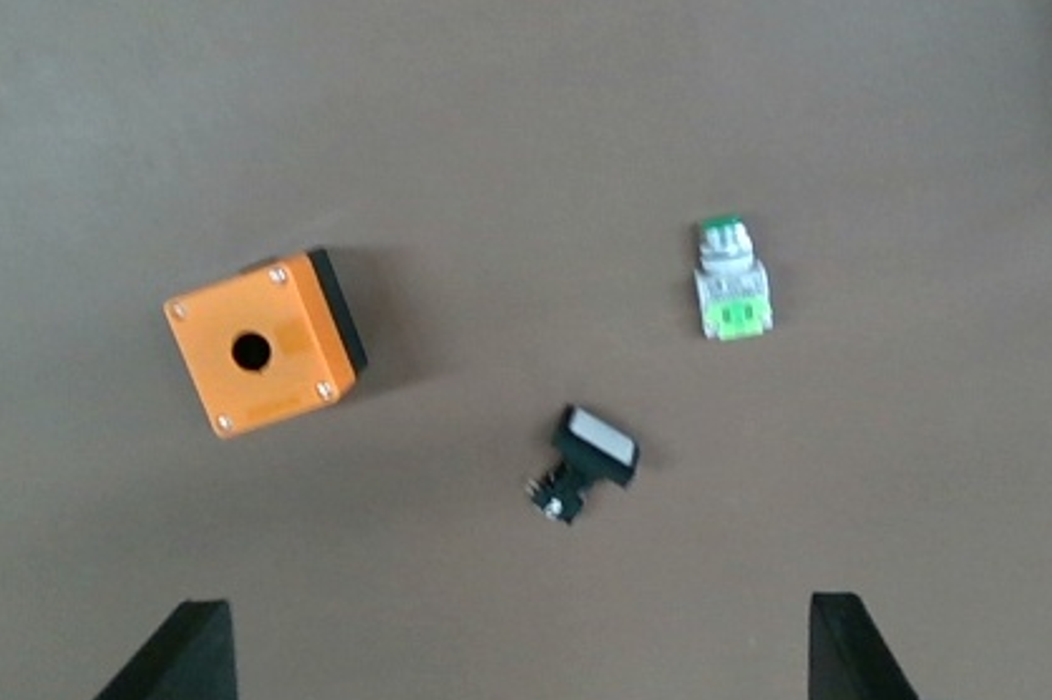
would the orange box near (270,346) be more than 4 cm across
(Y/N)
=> Y
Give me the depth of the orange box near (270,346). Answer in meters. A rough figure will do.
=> roughly 0.52 m
